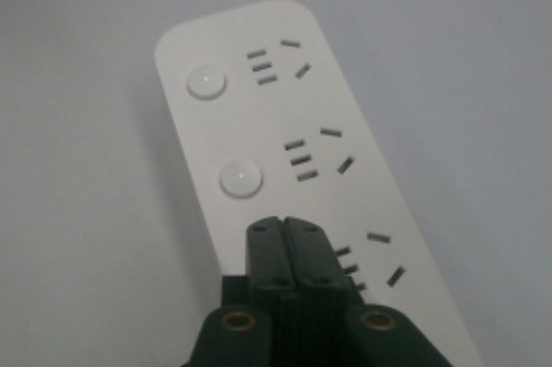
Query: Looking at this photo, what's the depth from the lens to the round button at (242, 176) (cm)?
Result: 14.6 cm
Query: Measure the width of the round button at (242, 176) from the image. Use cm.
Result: 1.4 cm
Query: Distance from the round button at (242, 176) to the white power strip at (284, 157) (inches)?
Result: 0.7 in
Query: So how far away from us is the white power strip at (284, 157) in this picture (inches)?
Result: 5.9 in
